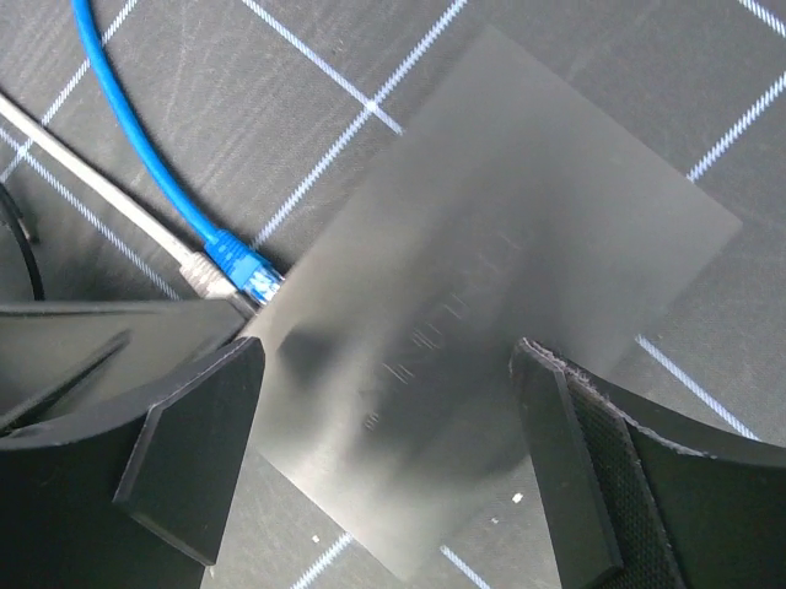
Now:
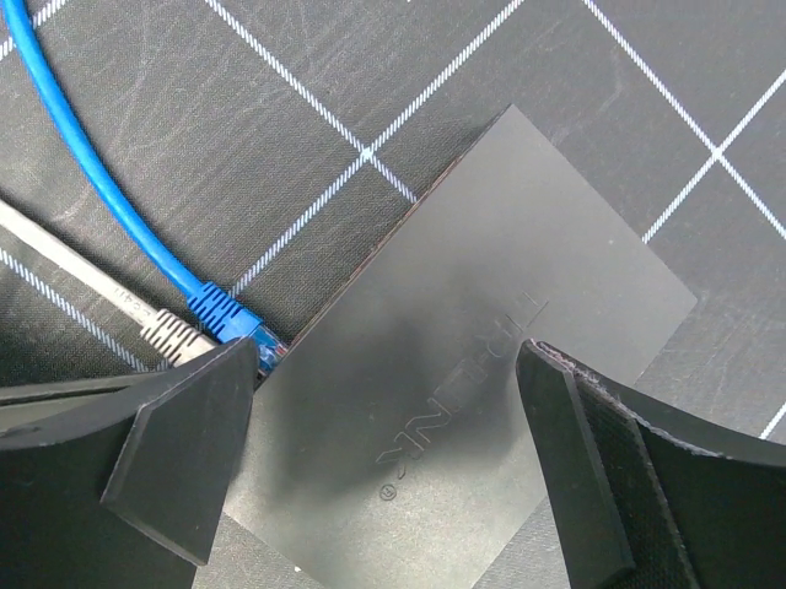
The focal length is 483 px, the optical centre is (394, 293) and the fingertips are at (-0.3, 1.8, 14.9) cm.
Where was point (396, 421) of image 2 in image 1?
[376, 353]
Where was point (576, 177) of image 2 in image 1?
[578, 101]
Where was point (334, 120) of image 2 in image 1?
[340, 78]
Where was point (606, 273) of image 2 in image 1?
[615, 201]
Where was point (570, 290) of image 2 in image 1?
[567, 220]
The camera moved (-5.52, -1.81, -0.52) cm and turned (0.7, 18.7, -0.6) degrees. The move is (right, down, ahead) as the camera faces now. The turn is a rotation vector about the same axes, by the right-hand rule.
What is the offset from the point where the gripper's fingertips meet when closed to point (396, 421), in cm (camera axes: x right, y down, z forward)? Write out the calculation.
Same point in image 1: (376, 353)
Lens distortion: small
Without the rotation = (376, 353) rotated by (-0.7, -18.7, 0.6) degrees = (209, 362)
Shift in x = 209 - 396 = -187 px
Pixels from centre = 209 - 394 = -185 px
Depth = (focal length * move right - pixels from centre * move ahead) / shift = (483 * (-5.52) - (-185) * (-0.52)) / (-187) = (-2666.16 - 96.2) / (-187) = -2762.36 / (-187) = 14.8 cm
Right of the camera = (x - centre x) * depth / focal length = (396 - 394) * 14.8 / 483 = 0.1 cm
Down from the camera = (y - centre y) * depth / focal length = (421 - 293) * 14.8 / 483 = 3.9 cm
From the fingertips = (right, down, depth) - fingertips = (0.1, 3.9, 14.8) - (-0.3, 1.8, 14.9) = (0.4, 2.1, -0.1) cm
Between the fingers? maybe
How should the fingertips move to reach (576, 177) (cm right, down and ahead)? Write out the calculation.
Same point in image 1: (578, 101)
Lens distortion: small
Without the rotation = (578, 101) rotated by (-0.7, -18.7, 0.6) degrees = (414, 121)
Shift in x = 414 - 576 = -162 px
Pixels from centre = 414 - 394 = 20 px
Depth = (focal length * move right - pixels from centre * move ahead) / shift = (483 * (-5.52) - 20 * (-0.52)) / (-162) = (-2666.16 - (-10.4)) / (-162) = -2655.76 / (-162) = 16.4 cm
Right of the camera = (x - centre x) * depth / focal length = (576 - 394) * 16.4 / 483 = 6.2 cm
Down from the camera = (y - centre y) * depth / focal length = (177 - 293) * 16.4 / 483 = -3.9 cm
From the fingertips = (right, down, depth) - fingertips = (6.2, -3.9, 16.4) - (-0.3, 1.8, 14.9) = (6.5, -5.7, 1.5) cm
Between the fingers? no
